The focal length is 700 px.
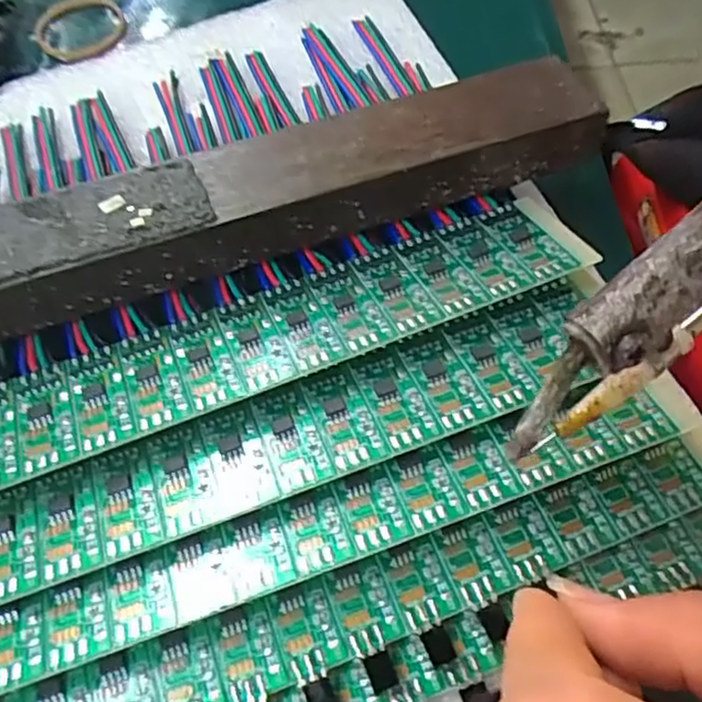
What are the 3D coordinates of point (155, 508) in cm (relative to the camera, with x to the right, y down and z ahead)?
(-4.0, 3.2, 14.3)

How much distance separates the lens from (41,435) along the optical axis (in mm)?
151

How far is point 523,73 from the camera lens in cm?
19.2

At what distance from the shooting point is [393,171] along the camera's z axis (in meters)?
0.172

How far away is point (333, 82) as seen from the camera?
225 mm

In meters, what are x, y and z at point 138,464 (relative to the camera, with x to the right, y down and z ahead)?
(-0.046, 0.025, 0.152)

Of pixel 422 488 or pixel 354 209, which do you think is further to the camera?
pixel 354 209

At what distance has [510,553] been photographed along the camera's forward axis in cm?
14.2

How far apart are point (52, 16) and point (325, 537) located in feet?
0.791

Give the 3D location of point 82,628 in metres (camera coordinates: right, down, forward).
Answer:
(-0.051, 0.053, 0.132)

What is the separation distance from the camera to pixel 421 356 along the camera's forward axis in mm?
163

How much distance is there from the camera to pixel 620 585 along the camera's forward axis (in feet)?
0.461

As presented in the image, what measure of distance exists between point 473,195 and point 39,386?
0.118m

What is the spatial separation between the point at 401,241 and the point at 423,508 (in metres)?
0.074

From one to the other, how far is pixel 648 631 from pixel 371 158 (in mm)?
122

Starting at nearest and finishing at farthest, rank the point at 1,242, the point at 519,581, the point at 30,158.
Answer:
the point at 519,581 → the point at 1,242 → the point at 30,158

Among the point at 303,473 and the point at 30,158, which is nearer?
the point at 303,473

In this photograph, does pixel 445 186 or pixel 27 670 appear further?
pixel 445 186

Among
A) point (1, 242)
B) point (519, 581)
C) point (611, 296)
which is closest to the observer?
point (611, 296)

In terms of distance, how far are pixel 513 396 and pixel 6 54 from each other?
0.756ft

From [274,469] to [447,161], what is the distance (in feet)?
0.287

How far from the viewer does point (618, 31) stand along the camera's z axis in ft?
4.805

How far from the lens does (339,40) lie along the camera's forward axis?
0.778 feet
